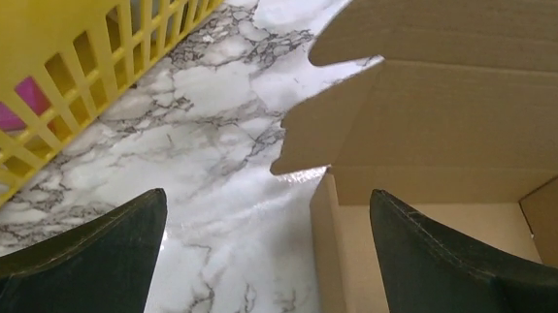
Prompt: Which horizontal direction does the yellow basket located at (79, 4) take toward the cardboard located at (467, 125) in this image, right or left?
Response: Right.

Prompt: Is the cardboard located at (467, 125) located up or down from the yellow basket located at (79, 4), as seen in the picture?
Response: Down.

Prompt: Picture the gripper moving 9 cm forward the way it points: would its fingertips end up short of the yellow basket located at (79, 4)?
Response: No.

